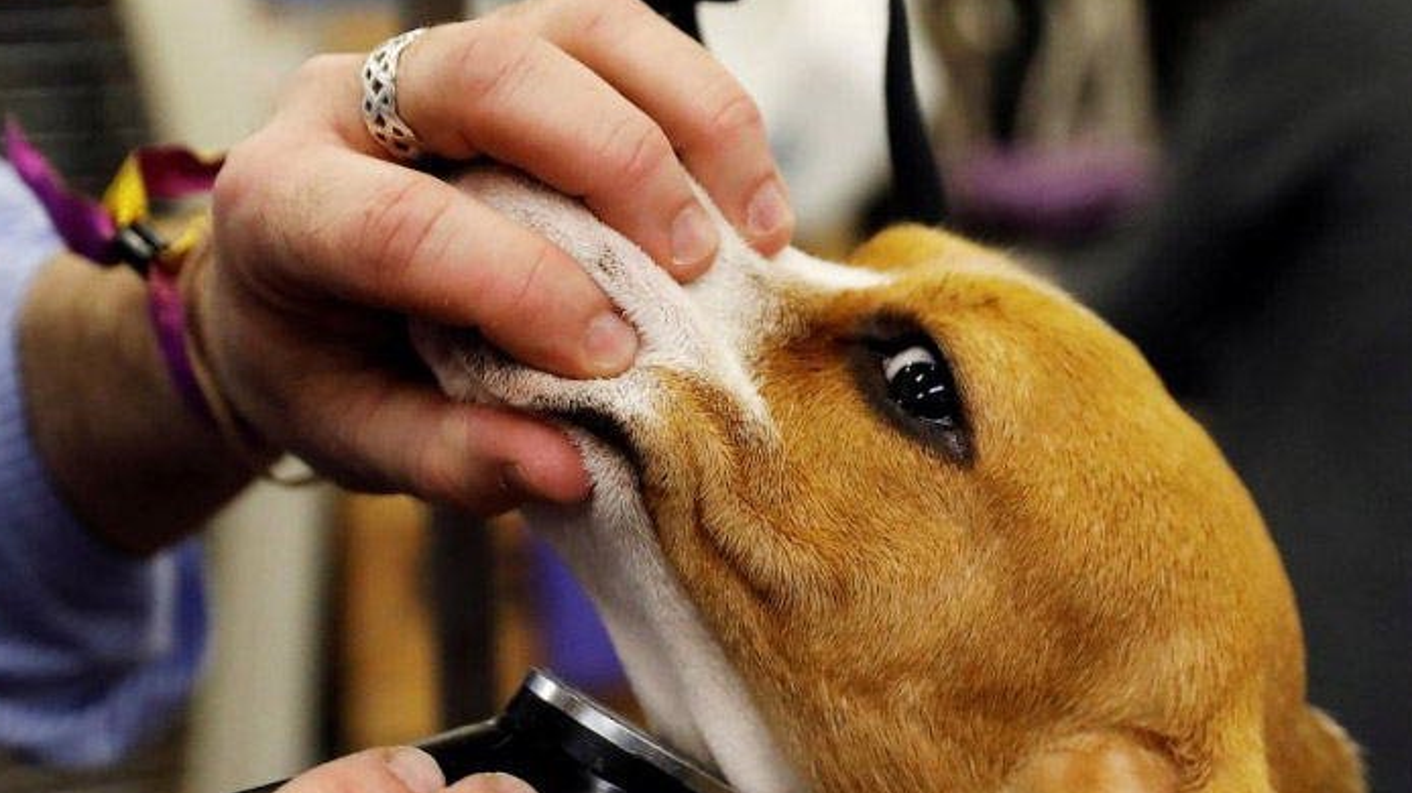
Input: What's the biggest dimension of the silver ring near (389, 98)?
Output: 2.2 centimetres
